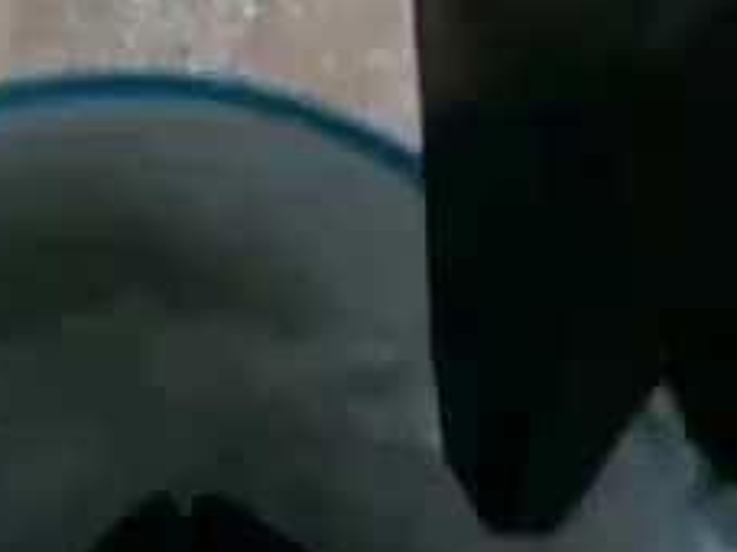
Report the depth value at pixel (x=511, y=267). 7.0 cm
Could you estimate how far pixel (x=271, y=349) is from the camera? 10.4 cm
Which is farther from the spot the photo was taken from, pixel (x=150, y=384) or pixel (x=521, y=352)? Pixel (x=150, y=384)
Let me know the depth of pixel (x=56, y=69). 14.9 cm
